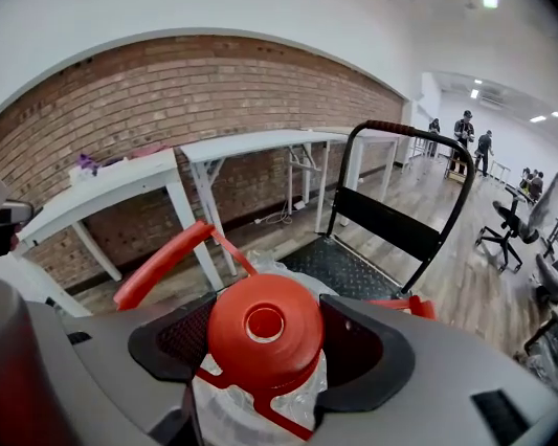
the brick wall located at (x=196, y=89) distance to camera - 0.70 m
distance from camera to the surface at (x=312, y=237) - 1.24 m
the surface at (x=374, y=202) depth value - 0.61 m
